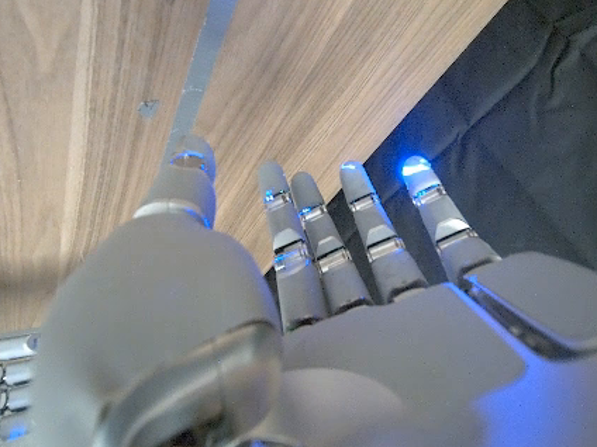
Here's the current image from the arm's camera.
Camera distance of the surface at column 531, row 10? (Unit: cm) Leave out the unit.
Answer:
33.9
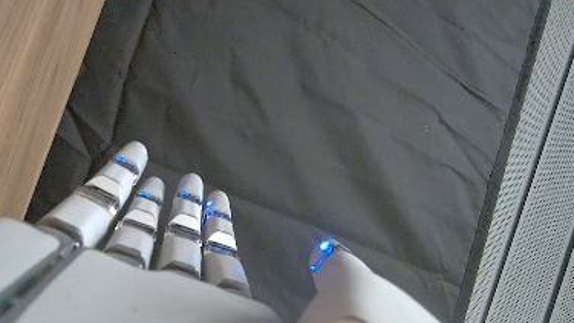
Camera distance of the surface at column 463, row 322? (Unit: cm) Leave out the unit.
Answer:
73.2
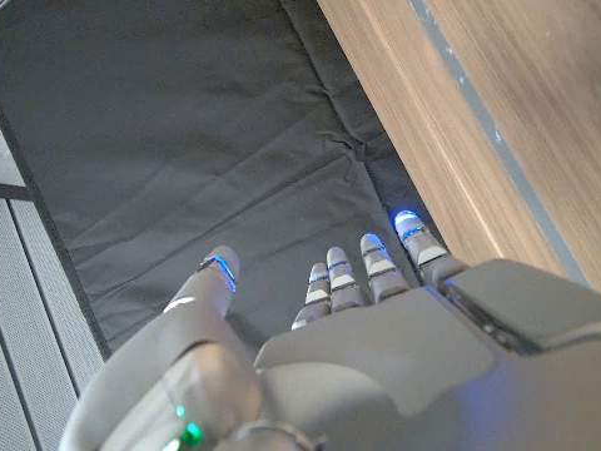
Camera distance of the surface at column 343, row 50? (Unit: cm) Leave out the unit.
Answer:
52.5
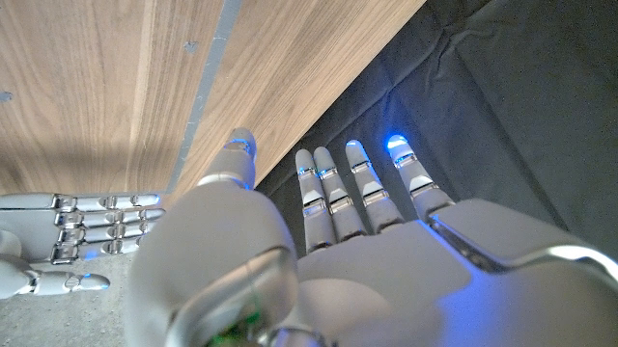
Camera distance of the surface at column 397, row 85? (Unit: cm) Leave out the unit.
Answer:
41.9
